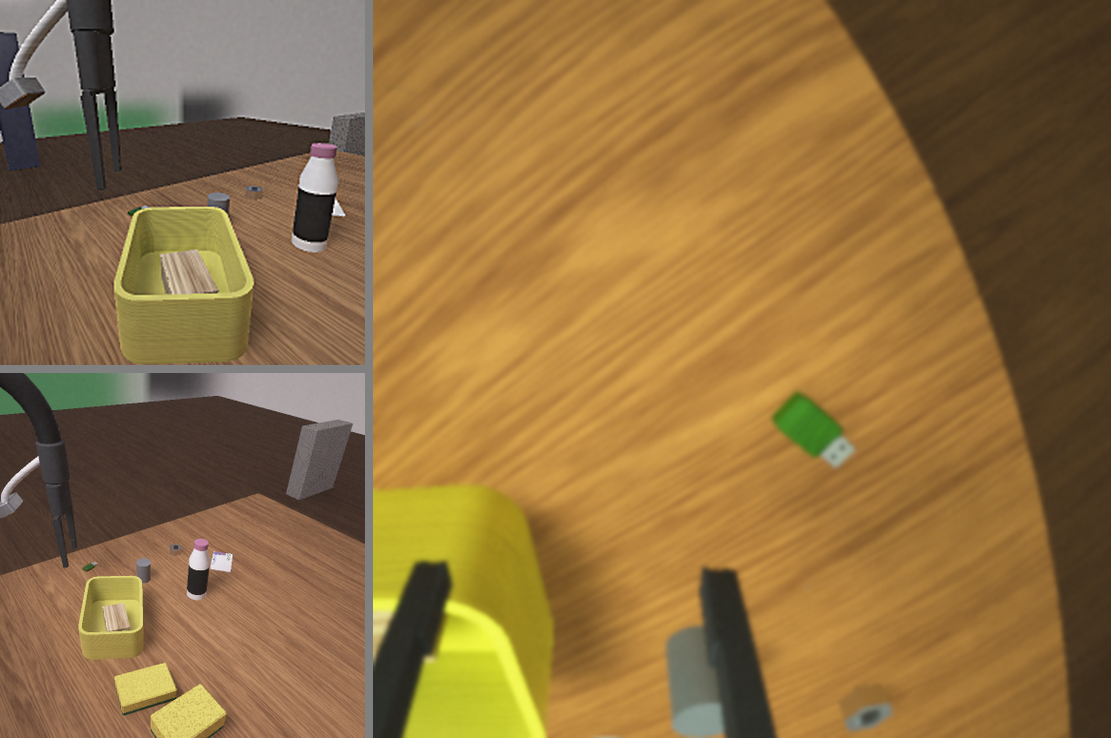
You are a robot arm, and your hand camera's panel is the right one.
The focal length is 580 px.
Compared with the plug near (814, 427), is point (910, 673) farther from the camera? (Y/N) Y
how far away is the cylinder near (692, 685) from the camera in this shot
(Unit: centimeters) 25.0 cm
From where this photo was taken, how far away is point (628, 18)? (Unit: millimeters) 162 mm
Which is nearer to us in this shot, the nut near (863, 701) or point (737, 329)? point (737, 329)
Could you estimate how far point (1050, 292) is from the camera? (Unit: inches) 38.4 in
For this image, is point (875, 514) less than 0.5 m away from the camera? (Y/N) Y
